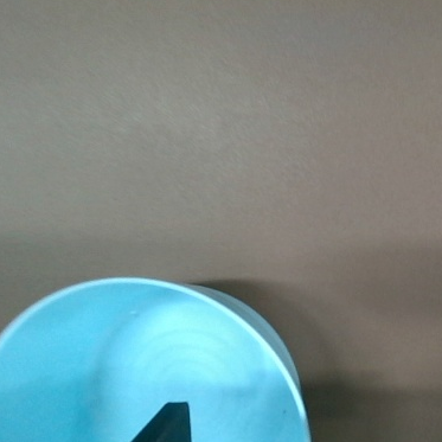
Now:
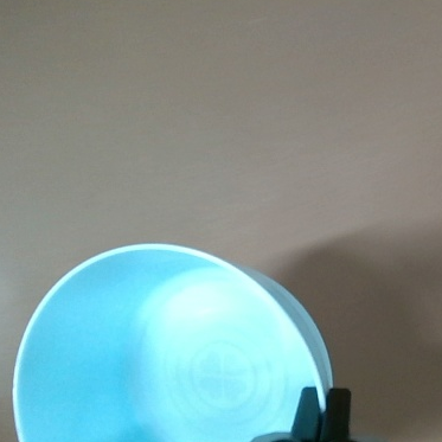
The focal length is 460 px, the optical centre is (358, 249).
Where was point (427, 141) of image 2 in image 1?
[100, 111]
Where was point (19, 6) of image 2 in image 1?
out of view
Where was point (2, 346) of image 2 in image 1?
out of view
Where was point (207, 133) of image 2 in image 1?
out of view
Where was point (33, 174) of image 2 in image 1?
out of view
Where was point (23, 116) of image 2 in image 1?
out of view
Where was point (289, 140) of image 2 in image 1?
out of view
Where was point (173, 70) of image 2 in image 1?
out of view
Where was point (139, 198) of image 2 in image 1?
out of view
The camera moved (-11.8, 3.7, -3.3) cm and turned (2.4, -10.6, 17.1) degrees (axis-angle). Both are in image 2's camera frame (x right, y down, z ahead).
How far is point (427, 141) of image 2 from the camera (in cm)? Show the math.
Match in image 1: (100, 111)
Lens distortion: small
Without the rotation = (100, 111) rotated by (-2.4, 10.6, -17.1) degrees = (180, 204)
Shift in x = 180 - 427 = -247 px
Pixels from centre = 180 - 358 = -178 px
Depth = (focal length × move right - pixels from centre × move ahead) / shift = (460 × (-11.8) - (-178) × (-3.3)) / (-247) = (-5428 - 587.4) / (-247) = -6015.4 / (-247) = 24.4 cm
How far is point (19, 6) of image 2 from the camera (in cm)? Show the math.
Match in image 1: out of view, so can't triangulate
Depth ≈ 28.0 cm
